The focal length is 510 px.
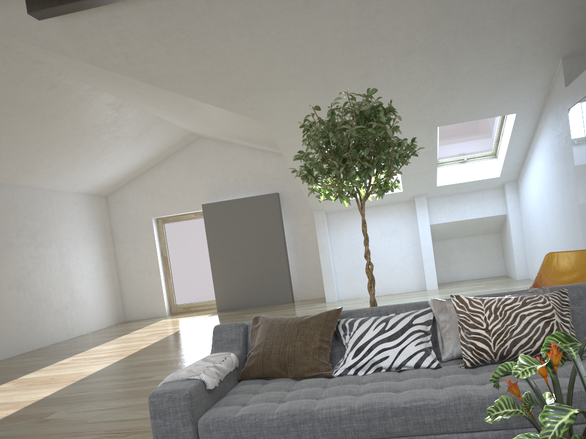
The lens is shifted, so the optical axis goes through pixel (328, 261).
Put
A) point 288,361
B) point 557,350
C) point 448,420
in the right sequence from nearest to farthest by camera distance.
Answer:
1. point 557,350
2. point 448,420
3. point 288,361

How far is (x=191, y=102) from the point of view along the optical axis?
6.41 metres

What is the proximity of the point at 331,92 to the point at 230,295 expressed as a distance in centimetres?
547

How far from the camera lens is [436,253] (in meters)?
10.1

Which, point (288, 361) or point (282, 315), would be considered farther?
point (282, 315)

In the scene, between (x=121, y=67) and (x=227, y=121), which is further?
(x=227, y=121)

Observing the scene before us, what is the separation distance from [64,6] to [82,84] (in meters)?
2.59

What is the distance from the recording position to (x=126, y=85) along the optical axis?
6279 millimetres

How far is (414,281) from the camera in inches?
367

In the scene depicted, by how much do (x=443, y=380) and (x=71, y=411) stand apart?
334 cm

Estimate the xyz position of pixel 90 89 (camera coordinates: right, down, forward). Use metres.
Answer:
(-3.30, -2.40, 7.06)

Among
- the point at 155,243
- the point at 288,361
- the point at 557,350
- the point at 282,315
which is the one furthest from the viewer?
the point at 155,243

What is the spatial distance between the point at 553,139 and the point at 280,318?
526cm

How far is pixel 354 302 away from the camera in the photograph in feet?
29.4

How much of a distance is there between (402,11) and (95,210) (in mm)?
8011

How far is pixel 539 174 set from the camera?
291 inches

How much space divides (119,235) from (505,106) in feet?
27.2

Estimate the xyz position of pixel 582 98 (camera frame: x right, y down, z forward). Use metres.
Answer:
(2.72, -1.75, 5.44)

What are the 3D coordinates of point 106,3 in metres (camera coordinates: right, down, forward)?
(-1.98, -2.30, 4.53)

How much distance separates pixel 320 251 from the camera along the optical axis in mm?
9395

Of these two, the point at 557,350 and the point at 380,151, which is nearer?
the point at 557,350

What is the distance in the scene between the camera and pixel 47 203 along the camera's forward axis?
9.22 meters

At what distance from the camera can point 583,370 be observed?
3.74 feet
